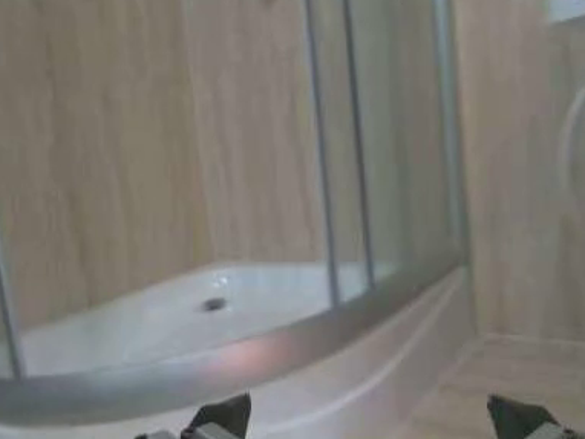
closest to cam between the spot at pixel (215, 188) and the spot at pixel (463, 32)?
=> the spot at pixel (463, 32)
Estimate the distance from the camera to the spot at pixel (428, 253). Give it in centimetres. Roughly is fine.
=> 101 cm
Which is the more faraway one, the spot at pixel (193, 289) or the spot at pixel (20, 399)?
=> the spot at pixel (193, 289)
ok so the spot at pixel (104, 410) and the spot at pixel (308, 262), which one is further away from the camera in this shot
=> the spot at pixel (308, 262)
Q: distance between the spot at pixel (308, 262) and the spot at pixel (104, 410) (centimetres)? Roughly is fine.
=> 72 cm
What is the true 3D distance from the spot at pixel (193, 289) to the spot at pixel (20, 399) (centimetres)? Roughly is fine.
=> 71 cm
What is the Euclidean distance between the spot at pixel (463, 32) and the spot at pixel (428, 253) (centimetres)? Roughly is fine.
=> 37 cm
